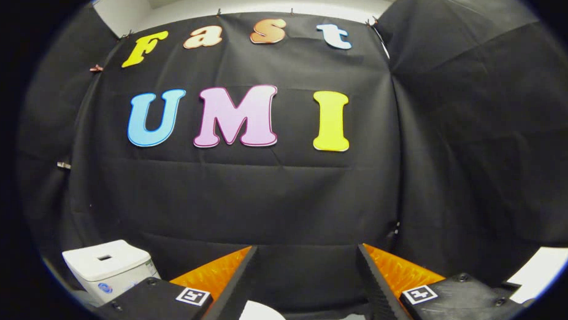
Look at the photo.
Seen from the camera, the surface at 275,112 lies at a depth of 86 cm.
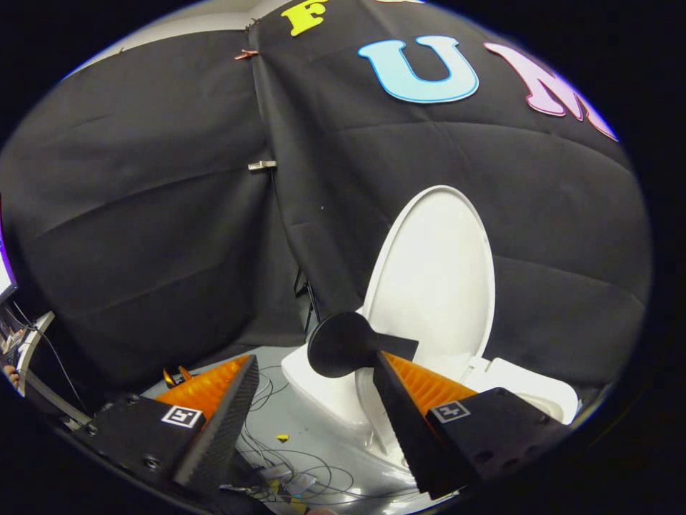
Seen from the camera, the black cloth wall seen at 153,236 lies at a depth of 58 cm.
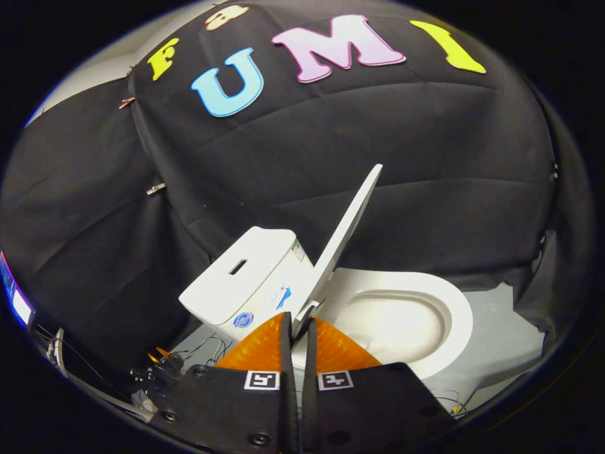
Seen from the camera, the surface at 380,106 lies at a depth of 48 cm.
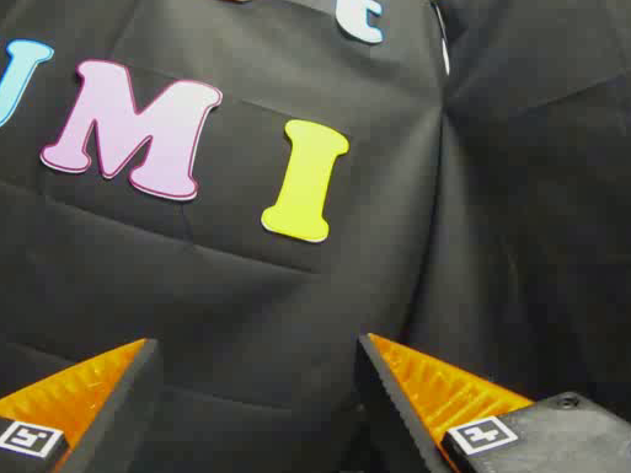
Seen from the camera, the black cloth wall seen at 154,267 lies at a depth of 78 cm.
